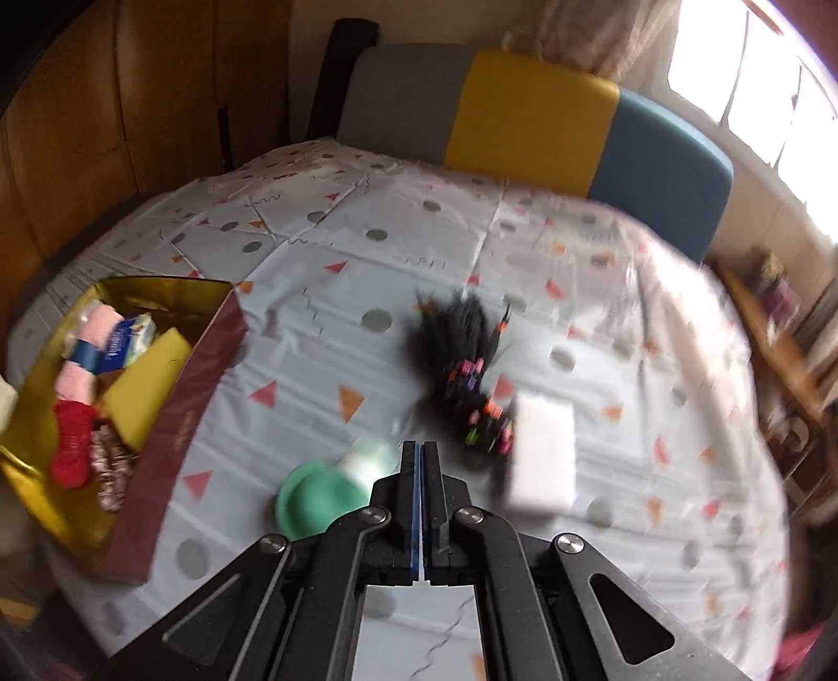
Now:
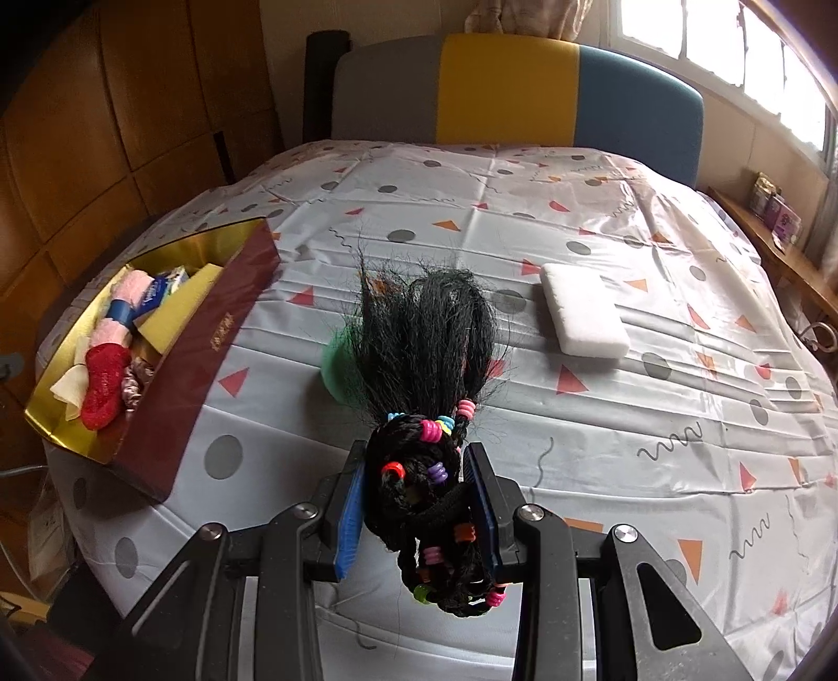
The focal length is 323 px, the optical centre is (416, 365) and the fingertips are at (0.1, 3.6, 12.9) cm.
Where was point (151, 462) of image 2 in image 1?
[130, 553]
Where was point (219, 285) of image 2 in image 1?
[183, 375]
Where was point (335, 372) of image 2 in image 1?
[291, 511]
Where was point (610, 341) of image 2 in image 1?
[552, 503]
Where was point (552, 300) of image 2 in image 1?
[510, 452]
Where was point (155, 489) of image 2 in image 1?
[135, 574]
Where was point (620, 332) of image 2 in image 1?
[568, 488]
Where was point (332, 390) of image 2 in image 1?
[286, 526]
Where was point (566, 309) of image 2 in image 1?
[520, 464]
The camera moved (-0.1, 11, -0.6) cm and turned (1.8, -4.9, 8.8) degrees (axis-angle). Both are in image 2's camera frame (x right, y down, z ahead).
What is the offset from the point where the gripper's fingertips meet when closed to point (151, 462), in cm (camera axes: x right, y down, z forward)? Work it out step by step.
Match in image 1: (130, 553)
Lens distortion: too large to triangulate
Estimated depth ≈ 14.1 cm
Right of the camera ≈ -16.3 cm
Down from the camera ≈ 6.0 cm
From the fingertips = (right, down, depth) − fingertips = (-16.3, 6.0, 14.1) − (0.1, 3.6, 12.9) = (-16.4, 2.4, 1.2) cm
Is that point where the fingertips would close? no
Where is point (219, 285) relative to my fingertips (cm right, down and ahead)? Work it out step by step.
Match in image 1: (183, 375)
Lens distortion: too large to triangulate
Estimated depth ≈ 21.0 cm
Right of the camera ≈ -15.3 cm
Down from the camera ≈ -6.2 cm
From the fingertips = (right, down, depth) − fingertips = (-15.3, -6.2, 21.0) − (0.1, 3.6, 12.9) = (-15.4, -9.8, 8.1) cm
Is that point where the fingertips would close? no
